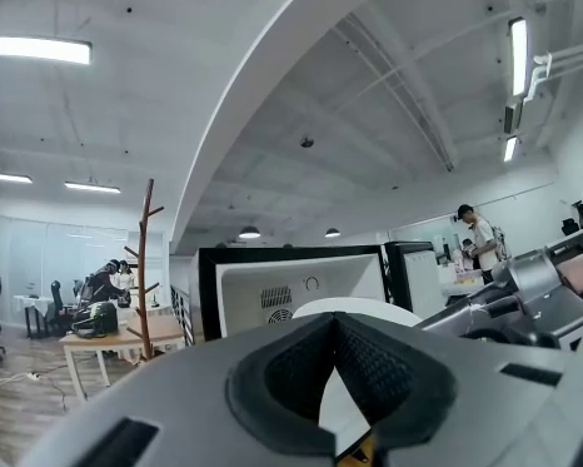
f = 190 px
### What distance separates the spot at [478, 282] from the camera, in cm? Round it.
132

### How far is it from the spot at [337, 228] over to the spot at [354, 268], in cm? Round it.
526

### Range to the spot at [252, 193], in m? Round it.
4.37

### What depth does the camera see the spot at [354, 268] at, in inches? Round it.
19

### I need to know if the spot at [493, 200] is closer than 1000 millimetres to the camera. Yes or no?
No.

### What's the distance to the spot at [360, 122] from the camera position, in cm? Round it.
263

